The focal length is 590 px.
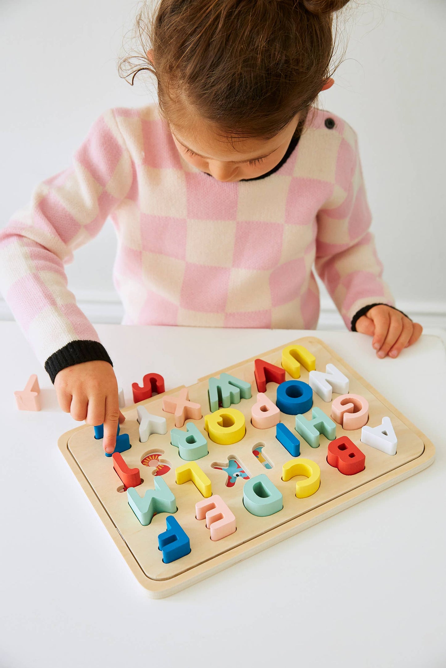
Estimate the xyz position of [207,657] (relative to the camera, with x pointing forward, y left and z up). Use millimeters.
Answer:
(418, 11, -231)

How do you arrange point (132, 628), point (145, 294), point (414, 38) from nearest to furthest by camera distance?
point (132, 628) → point (145, 294) → point (414, 38)

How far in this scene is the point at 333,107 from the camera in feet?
3.83

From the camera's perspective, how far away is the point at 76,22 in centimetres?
107

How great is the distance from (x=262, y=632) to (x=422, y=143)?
1.07m

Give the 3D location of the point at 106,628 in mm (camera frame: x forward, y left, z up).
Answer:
(434, 87, -219)

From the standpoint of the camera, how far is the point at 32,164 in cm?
128

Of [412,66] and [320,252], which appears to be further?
[412,66]

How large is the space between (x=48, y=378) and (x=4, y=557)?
0.23 m

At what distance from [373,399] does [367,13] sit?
0.75m

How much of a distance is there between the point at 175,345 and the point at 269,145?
0.27 m

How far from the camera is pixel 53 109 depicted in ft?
3.88

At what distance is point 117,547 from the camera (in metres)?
0.48

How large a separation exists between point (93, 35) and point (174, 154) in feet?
1.60

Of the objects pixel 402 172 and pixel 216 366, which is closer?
pixel 216 366

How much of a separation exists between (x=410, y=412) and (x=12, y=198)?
107cm

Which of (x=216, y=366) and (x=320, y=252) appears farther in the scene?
(x=320, y=252)

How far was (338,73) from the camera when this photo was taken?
109cm

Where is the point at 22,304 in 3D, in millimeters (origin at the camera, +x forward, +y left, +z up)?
(666, 228, 34)

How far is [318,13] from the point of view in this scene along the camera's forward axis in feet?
1.69

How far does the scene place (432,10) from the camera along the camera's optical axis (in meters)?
1.04

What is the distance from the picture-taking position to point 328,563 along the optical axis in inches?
18.8

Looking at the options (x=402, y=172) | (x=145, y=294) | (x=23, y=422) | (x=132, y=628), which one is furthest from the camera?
(x=402, y=172)
